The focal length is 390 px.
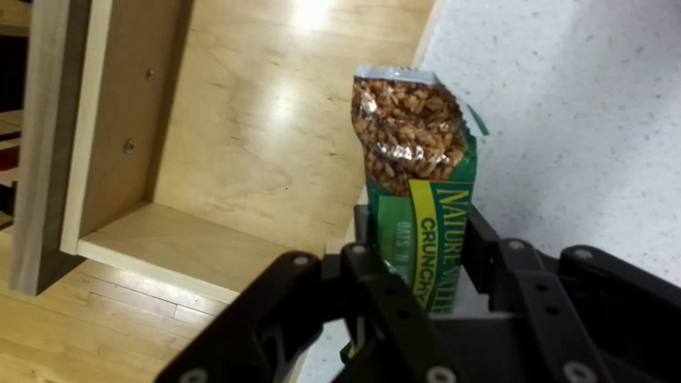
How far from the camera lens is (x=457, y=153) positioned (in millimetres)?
135

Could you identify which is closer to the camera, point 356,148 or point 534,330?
point 534,330

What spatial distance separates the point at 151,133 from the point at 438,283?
29.3 cm

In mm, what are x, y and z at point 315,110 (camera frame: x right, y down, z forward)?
(-25, -66, 337)

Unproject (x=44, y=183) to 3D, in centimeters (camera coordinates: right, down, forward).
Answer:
(-19.4, -0.2, 25.2)

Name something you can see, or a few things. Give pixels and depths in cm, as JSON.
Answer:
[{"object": "Nature Valley Crunchy granola bar", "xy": [417, 202], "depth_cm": 13.8}]

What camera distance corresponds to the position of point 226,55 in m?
0.326

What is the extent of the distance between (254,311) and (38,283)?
0.884 ft

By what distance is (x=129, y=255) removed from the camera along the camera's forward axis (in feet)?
0.947

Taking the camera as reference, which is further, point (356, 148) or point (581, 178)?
point (356, 148)

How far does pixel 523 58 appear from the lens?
174 mm

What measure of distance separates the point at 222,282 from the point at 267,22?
211mm

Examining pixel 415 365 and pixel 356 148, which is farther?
pixel 356 148

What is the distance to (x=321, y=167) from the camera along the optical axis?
1.157 ft

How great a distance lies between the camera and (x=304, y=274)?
113 millimetres

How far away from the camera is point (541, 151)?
0.187m

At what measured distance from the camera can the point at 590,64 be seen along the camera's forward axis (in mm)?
174

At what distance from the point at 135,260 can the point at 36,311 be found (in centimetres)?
134.5
